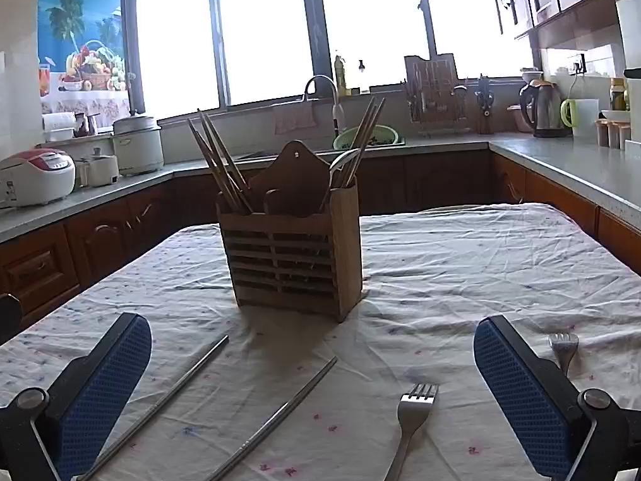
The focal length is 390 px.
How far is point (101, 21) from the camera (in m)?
2.121
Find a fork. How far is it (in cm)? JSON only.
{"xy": [412, 412], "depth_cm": 23.0}
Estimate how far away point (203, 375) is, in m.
0.318
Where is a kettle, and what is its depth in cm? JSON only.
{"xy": [539, 98], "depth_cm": 138.6}
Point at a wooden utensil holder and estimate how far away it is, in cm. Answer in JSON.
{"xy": [303, 264], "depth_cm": 40.1}
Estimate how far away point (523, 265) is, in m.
0.442
